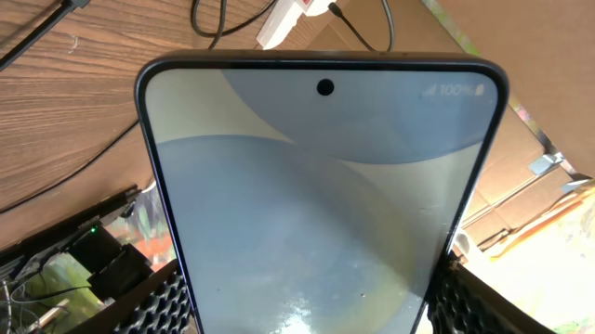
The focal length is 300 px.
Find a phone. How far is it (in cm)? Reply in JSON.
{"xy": [319, 147], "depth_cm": 6.5}
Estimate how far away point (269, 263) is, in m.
0.083
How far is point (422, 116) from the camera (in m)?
0.061
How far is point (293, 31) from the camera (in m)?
0.633
